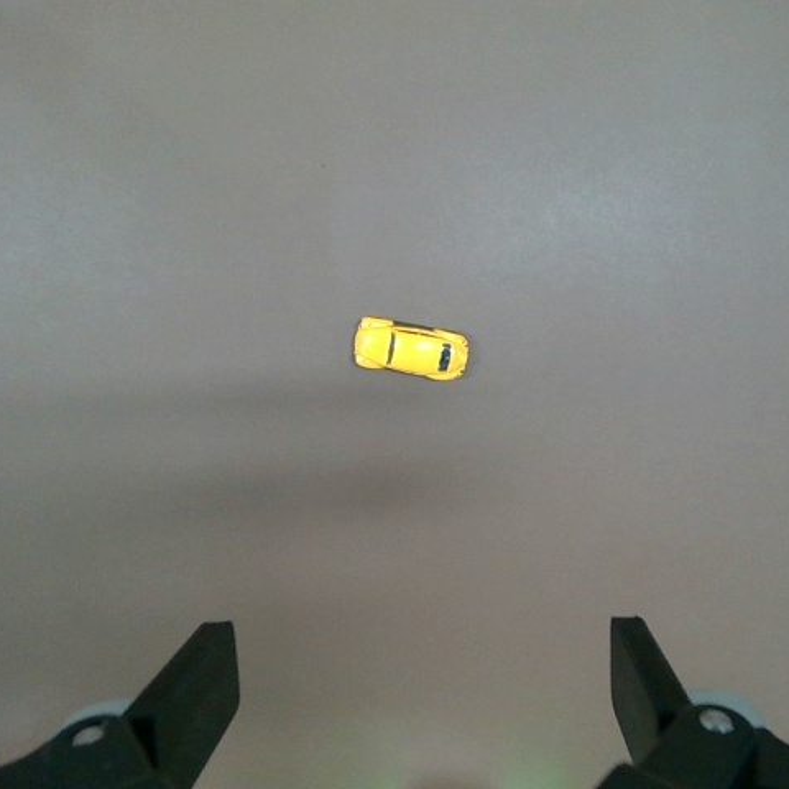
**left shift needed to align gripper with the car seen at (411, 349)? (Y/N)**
Y.

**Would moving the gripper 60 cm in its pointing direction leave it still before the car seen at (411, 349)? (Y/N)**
N.

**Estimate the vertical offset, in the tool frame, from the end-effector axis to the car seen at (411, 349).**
5.5 cm up.

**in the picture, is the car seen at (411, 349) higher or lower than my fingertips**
Higher.

